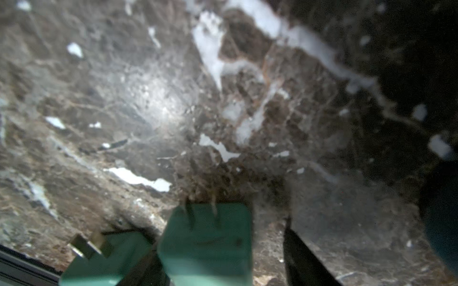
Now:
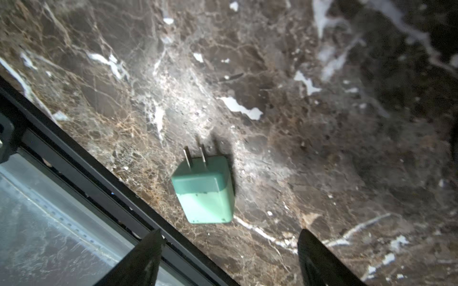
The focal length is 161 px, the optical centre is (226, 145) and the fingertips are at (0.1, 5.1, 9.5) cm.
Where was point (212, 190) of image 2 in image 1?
out of view
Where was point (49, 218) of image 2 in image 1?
out of view
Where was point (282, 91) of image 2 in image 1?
[188, 159]
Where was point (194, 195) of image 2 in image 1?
out of view
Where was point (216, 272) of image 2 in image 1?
out of view
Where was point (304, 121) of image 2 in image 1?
[228, 190]
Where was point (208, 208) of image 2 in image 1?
out of view
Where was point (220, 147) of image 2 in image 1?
[132, 221]
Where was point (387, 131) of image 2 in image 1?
[337, 197]
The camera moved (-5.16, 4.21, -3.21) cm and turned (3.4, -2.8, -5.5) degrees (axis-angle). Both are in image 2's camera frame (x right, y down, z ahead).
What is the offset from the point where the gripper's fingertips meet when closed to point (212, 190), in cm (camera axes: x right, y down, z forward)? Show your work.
Same point in image 1: out of view, so can't triangulate
Estimated depth ~ 11.4 cm
Right of the camera ~ -1.0 cm
Down from the camera ~ 3.0 cm
From the fingertips = (right, down, depth) - fingertips = (-1.0, 3.0, 11.4) - (0.1, 5.1, 9.5) = (-1.1, -2.1, 1.9) cm
Between the fingers? no
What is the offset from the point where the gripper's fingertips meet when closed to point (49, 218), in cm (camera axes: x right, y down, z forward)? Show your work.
Same point in image 1: out of view, so can't triangulate
Estimated depth ~ 19.3 cm
Right of the camera ~ -21.4 cm
Down from the camera ~ 8.2 cm
From the fingertips = (right, down, depth) - fingertips = (-21.4, 8.2, 19.3) - (0.1, 5.1, 9.5) = (-21.5, 3.1, 9.8) cm
Between the fingers? no
